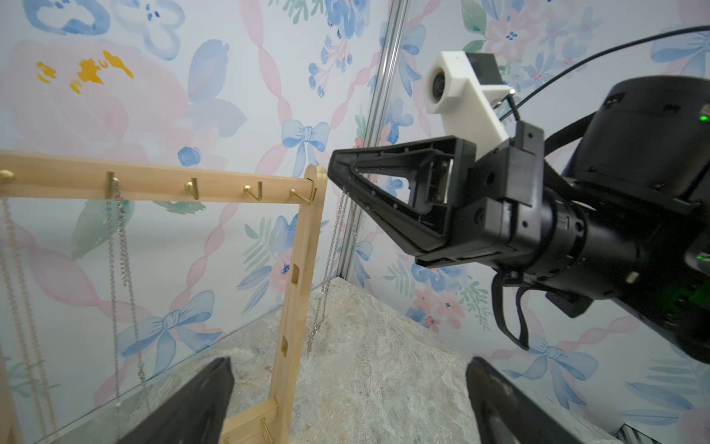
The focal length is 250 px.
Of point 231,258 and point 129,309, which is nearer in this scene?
point 129,309

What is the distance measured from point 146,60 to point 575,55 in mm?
706

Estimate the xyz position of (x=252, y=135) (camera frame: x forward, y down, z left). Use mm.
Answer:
(429, -146, 169)

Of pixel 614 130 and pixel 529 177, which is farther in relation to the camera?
pixel 614 130

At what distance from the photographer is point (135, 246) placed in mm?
338

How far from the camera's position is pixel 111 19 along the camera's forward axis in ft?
0.840

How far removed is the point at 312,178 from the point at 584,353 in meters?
0.681

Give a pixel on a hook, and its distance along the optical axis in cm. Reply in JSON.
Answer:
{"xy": [260, 191], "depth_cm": 20.6}

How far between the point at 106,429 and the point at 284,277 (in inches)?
14.07

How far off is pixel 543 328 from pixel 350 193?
2.122 ft

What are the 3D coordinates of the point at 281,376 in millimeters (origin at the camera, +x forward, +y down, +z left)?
(299, 170, 82)

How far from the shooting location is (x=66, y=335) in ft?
1.003

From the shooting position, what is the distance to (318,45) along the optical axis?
48.1 cm

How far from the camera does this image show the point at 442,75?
0.175m

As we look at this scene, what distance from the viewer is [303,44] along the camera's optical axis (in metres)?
0.454

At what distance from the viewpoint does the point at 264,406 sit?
11.86 inches

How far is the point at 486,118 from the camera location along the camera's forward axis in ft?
0.510
